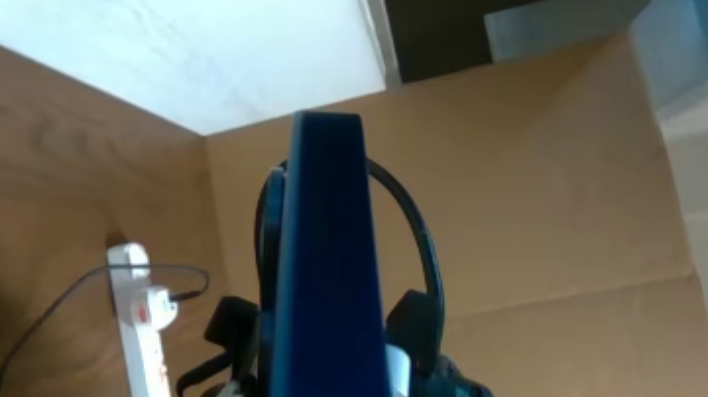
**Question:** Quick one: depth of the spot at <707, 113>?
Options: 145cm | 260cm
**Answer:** 260cm

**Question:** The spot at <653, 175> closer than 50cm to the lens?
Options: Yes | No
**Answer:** No

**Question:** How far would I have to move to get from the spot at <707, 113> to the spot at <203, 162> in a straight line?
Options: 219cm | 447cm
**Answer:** 219cm

